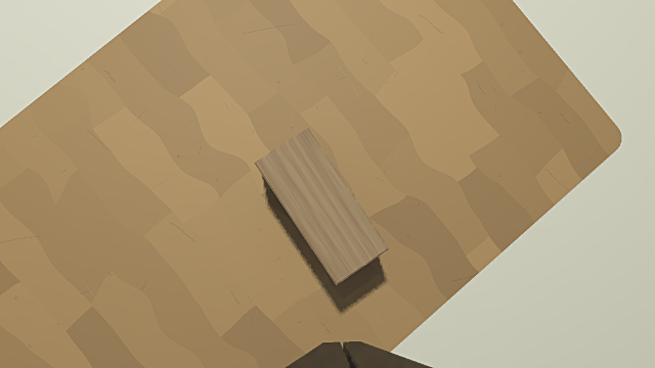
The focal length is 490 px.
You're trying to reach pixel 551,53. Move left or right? Right
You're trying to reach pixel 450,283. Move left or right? Right
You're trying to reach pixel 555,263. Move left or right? Right
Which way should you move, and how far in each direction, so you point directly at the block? 0.0 centimetres to the left; 3.9 centimetres up
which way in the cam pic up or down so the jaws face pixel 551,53 Up
